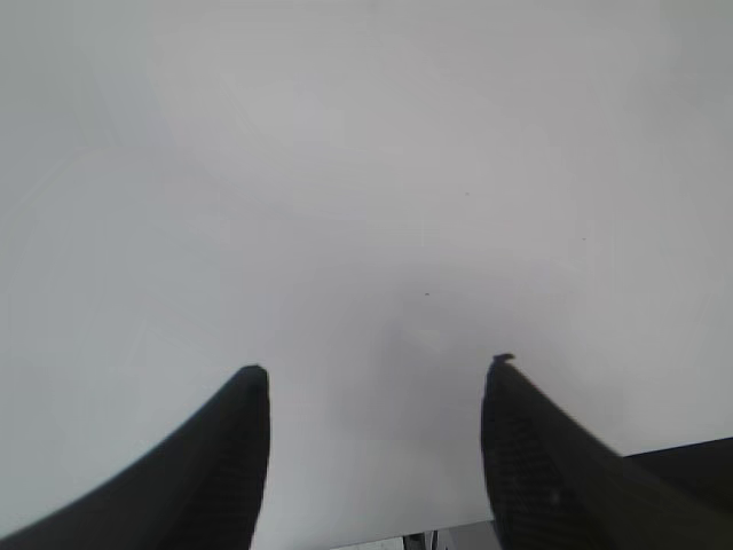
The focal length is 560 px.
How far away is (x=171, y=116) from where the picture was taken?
28.3 cm

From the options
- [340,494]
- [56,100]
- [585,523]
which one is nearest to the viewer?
[585,523]

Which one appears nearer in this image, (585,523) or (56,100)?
(585,523)

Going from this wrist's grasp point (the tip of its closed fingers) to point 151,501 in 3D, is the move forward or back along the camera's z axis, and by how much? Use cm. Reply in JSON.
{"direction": "back", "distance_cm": 5.0}

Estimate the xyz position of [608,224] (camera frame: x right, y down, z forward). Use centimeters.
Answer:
(12.5, -1.7, 29.4)

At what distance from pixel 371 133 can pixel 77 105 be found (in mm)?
146

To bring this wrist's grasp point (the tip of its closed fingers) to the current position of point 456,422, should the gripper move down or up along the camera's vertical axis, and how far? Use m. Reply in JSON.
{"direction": "down", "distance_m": 0.058}

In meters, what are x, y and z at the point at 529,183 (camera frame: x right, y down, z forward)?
(0.084, -0.037, 0.291)

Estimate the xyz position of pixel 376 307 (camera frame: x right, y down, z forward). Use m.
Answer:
(0.005, 0.027, 0.297)

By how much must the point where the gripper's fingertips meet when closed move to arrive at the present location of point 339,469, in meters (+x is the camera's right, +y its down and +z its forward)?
(-0.017, 0.084, 0.188)

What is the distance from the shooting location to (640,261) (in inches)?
11.69

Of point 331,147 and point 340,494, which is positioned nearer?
point 331,147

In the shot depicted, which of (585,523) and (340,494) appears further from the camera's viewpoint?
(340,494)

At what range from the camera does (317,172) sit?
0.944 ft

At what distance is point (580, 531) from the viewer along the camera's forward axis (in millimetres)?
71

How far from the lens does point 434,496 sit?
0.311m

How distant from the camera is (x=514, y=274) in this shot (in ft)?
0.972

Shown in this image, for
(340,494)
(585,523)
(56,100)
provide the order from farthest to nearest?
(340,494)
(56,100)
(585,523)

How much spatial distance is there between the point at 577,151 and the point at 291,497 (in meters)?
0.238

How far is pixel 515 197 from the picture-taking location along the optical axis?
291 mm

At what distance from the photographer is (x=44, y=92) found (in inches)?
11.05

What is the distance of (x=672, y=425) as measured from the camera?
0.309 meters

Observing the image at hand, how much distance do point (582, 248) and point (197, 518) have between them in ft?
0.859

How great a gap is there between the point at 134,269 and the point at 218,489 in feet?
0.760

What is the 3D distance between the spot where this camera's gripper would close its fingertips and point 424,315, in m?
0.180

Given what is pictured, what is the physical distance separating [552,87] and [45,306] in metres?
0.283

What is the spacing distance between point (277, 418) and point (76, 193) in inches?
6.14
